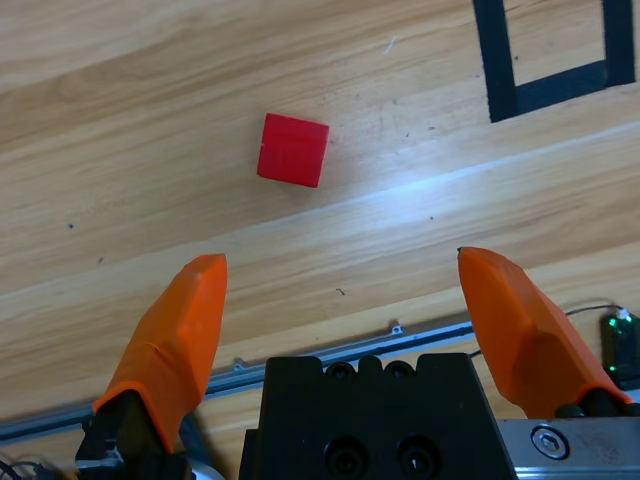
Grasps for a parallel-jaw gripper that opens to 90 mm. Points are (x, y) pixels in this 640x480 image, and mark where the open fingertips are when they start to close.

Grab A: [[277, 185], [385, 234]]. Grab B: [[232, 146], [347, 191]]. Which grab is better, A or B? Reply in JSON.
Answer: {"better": "B", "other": "finger_hits_object"}

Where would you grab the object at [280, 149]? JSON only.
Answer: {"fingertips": [[251, 139], [338, 159]]}

